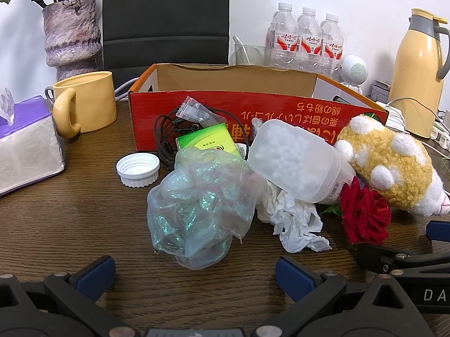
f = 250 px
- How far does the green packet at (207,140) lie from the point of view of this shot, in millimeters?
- The green packet at (207,140) sits about 220 millimeters away.
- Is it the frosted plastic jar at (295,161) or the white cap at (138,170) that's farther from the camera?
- The white cap is the farther one.
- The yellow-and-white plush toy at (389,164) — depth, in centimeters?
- Around 14.3 centimeters.
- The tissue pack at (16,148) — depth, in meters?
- 0.197 meters, roughly.
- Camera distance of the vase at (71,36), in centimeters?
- Its depth is about 38.2 centimeters.
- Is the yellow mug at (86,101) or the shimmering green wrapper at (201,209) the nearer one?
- It's the shimmering green wrapper.
